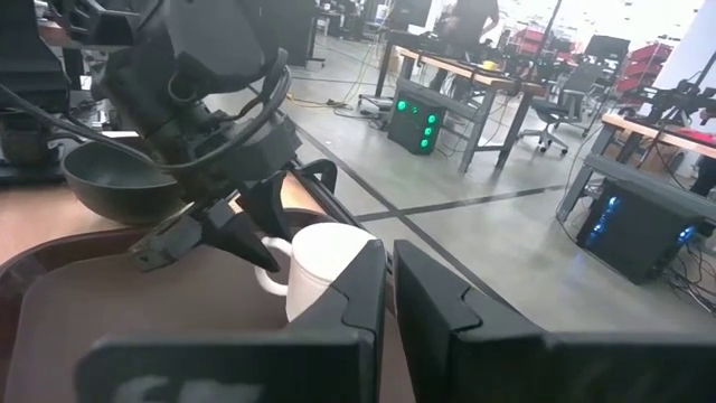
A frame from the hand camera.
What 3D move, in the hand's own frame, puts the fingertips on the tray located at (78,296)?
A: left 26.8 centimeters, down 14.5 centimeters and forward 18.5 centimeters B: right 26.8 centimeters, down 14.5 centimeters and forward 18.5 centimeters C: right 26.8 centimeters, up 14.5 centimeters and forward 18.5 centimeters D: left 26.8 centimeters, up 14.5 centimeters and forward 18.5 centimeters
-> A
